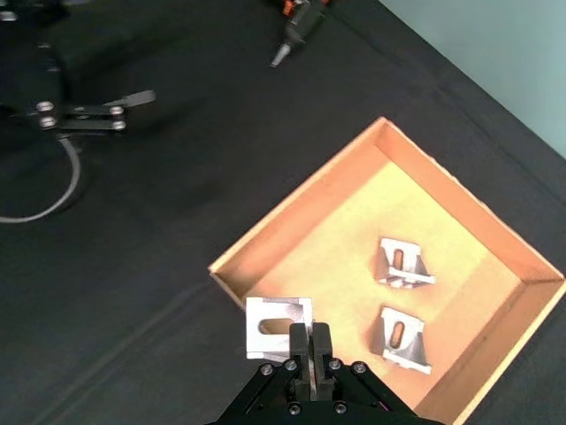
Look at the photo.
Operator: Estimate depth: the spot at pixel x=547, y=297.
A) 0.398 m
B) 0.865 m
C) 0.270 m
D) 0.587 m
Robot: C
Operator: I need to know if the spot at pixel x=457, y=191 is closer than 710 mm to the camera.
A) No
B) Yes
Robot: B
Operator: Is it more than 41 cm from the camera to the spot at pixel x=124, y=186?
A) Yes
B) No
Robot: B
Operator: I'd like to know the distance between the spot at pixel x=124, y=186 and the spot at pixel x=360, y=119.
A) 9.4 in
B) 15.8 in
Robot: A
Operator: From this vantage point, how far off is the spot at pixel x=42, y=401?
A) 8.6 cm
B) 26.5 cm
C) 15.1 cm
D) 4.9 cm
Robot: B
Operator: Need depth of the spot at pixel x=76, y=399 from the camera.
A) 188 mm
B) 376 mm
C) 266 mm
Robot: C
